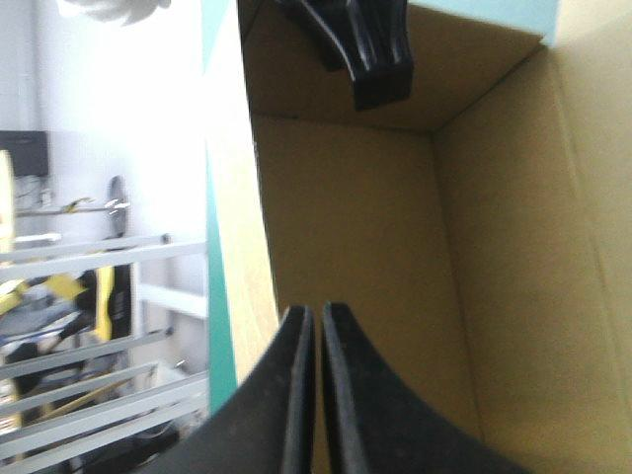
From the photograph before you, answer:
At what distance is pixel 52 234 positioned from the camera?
4020mm

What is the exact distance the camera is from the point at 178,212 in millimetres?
2488

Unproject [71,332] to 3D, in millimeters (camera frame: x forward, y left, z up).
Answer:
(3139, 1530, -763)

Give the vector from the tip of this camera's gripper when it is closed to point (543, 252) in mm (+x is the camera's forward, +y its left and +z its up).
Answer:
(126, -114, 12)

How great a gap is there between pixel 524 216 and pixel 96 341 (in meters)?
3.21

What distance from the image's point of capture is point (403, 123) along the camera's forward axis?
302 millimetres

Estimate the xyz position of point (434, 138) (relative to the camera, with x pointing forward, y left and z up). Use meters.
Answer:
(0.321, -0.080, 0.049)

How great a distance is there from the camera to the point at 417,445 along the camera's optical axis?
0.06m

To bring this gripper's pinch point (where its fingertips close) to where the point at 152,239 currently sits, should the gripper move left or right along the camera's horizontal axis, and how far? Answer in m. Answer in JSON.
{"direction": "left", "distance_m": 0.855}

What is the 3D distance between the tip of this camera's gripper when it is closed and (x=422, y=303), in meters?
0.19

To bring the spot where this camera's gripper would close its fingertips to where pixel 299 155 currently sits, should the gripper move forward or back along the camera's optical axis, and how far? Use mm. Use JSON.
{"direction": "forward", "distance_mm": 150}

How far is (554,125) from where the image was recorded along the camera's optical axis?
235 millimetres

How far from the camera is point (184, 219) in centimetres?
243.9

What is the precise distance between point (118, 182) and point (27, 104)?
1.84m

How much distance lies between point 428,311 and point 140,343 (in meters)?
2.57

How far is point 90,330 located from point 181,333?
38.93 inches

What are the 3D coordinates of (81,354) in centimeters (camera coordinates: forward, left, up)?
(255.1, 119.2, -73.2)

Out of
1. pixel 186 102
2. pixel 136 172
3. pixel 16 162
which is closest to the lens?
pixel 186 102

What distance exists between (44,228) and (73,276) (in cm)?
128.2

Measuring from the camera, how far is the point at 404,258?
0.29 metres

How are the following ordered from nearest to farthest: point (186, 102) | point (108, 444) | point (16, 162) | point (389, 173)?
point (389, 173) → point (108, 444) → point (186, 102) → point (16, 162)

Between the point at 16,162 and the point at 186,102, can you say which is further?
the point at 16,162

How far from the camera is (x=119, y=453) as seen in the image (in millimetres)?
1916

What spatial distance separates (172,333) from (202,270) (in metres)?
0.52

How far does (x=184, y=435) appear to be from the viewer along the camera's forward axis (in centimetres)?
215.3

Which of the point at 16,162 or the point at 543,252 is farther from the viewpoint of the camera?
the point at 16,162

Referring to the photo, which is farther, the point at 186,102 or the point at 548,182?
the point at 186,102
